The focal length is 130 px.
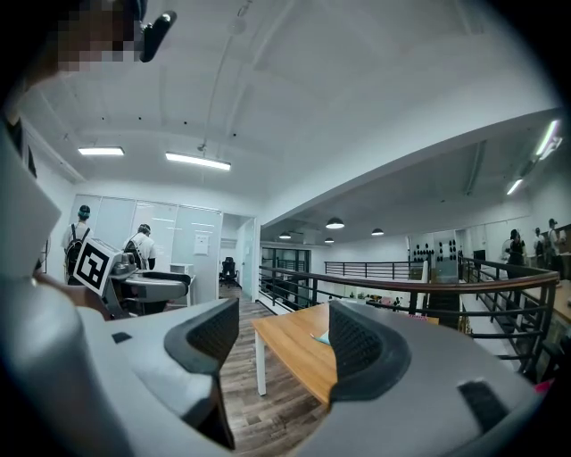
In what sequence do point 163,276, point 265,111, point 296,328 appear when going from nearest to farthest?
point 163,276 < point 296,328 < point 265,111

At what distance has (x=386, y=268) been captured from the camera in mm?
5626

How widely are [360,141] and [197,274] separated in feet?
12.683

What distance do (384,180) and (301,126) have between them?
9.747ft

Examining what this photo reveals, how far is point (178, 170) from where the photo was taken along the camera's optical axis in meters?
2.709

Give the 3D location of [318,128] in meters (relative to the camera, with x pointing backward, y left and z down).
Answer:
(-1.975, -0.580, -1.865)

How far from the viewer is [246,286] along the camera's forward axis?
12.563 feet

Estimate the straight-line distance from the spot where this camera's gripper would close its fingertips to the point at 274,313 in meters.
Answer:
2.975

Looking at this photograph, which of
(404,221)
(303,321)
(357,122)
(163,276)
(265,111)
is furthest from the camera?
(404,221)

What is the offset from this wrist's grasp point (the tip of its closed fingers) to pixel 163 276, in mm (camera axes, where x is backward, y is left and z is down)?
(-101, 235, 30)

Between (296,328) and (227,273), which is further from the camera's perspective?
(227,273)

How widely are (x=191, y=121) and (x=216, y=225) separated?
2.359 metres

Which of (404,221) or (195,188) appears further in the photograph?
(404,221)

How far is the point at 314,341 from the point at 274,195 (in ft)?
10.284

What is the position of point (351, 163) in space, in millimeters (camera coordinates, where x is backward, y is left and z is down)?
(-1456, -801, -869)

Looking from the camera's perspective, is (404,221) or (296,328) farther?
(404,221)

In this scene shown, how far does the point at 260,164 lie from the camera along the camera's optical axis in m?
3.171

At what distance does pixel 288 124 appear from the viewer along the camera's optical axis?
2.248 metres

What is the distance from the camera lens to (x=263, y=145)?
2.782 m

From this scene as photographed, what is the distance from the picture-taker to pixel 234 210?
341.4cm

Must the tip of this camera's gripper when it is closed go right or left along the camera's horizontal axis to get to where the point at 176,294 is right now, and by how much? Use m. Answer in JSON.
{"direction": "left", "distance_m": 0.163}

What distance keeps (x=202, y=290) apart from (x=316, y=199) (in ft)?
10.271

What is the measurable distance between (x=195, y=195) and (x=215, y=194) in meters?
0.496

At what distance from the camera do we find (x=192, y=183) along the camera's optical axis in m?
2.902

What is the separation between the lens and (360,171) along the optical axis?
1.341m

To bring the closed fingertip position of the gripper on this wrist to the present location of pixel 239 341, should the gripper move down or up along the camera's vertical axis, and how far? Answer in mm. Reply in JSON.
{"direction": "down", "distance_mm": 1490}

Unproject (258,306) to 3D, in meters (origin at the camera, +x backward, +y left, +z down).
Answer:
(-3.106, 0.686, 1.798)
